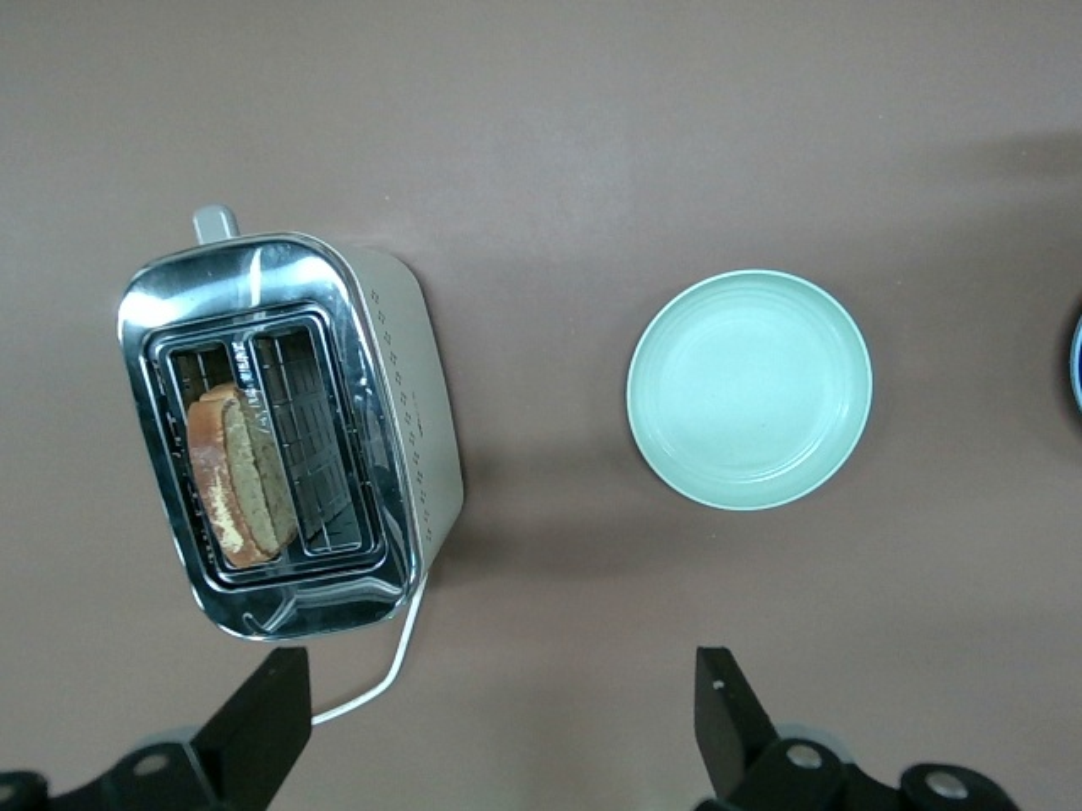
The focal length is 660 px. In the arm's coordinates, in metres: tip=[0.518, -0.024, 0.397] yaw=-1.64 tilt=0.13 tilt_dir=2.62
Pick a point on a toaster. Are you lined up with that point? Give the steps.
Toaster: at (316, 328)
Going straight down, the gripper lands at: (560, 390)
Error right in the picture ≈ -0.133 m
Error up in the picture ≈ 0.068 m
Picture right, in the arm's axes = (cos(yaw), sin(yaw)) = (cos(-1.64), sin(-1.64)) = (-0.069, -0.998)
Picture up, in the arm's axes = (-sin(yaw), cos(yaw)) = (0.998, -0.069)
Move = error right * picture right + error up * picture up = -0.133 * (-0.069, -0.998) + 0.068 * (0.998, -0.069) = (0.077, 0.128) m
Goal = tip + move = (0.518, -0.024) + (0.077, 0.128) = (0.595, 0.104) m
Distance to move = sqrt(0.077^2 + 0.128^2) = 0.149 m
Lined up (within 0.02 m)? 0.149 >= 0.02, so no
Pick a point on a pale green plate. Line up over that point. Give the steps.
Pale green plate: at (749, 381)
Going straight down, the gripper lands at: (560, 390)
Error right in the picture ≈ 0.159 m
Error up in the picture ≈ 0.007 m
Picture right, in the arm's axes = (cos(yaw), sin(yaw)) = (cos(-1.64), sin(-1.64)) = (-0.069, -0.998)
Picture up, in the arm's axes = (-sin(yaw), cos(yaw)) = (0.998, -0.069)
Move = error right * picture right + error up * picture up = 0.159 * (-0.069, -0.998) + 0.007 * (0.998, -0.069) = (-0.004, -0.159) m
Goal = tip + move = (0.518, -0.024) + (-0.004, -0.159) = (0.514, -0.183) m
Distance to move = sqrt((-0.004)^2 + (-0.159)^2) = 0.159 m
Already lined up (within 0.02 m)? 0.159 >= 0.02, so no
